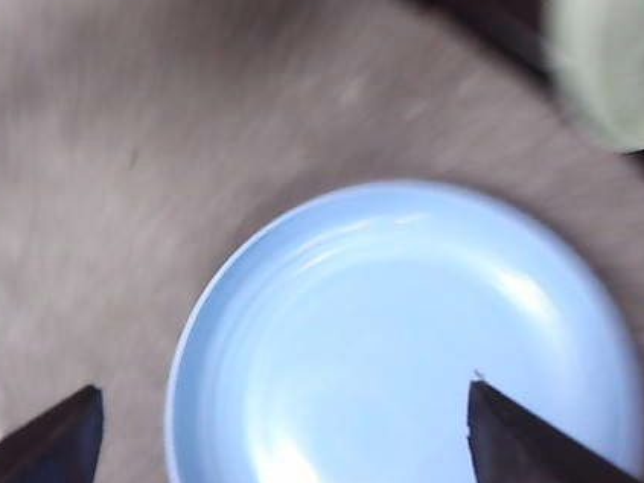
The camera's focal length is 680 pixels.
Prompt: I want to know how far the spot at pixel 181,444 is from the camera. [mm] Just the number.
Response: 305

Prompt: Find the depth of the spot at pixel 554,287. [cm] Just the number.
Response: 30.0

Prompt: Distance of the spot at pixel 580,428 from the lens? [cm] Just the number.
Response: 28.8

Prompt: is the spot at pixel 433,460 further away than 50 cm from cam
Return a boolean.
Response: False

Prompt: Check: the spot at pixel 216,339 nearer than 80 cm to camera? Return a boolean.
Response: True

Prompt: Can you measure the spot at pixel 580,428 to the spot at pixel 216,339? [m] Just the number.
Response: 0.162

